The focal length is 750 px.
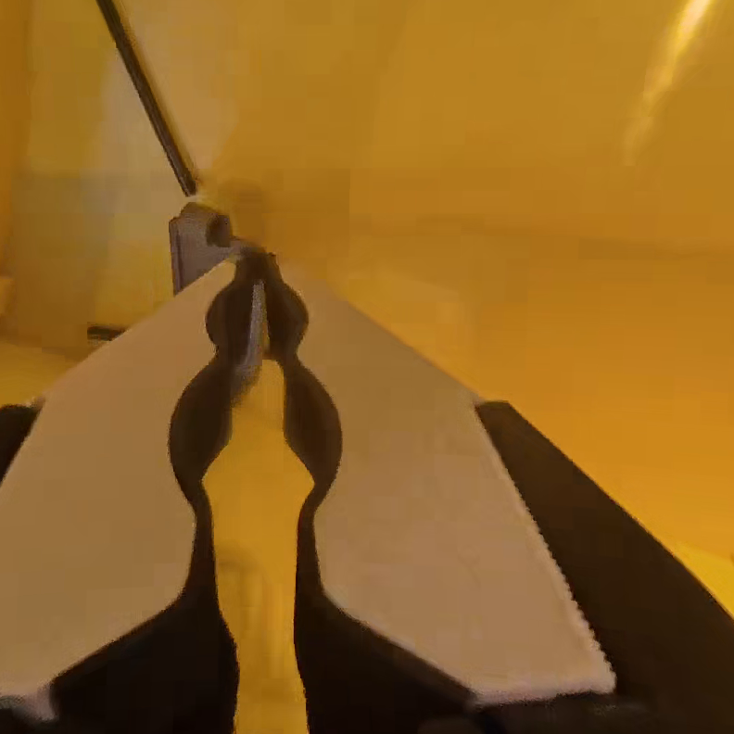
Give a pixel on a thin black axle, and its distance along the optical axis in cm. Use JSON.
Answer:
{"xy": [120, 39], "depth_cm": 14.8}

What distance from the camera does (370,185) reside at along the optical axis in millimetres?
171

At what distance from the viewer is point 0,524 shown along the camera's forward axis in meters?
0.07

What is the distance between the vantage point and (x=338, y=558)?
7.7 centimetres

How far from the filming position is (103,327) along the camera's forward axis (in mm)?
188

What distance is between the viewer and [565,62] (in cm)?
15.8

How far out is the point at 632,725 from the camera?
2.62 inches

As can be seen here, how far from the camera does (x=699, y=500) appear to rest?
22.3cm

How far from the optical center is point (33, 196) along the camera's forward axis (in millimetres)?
168
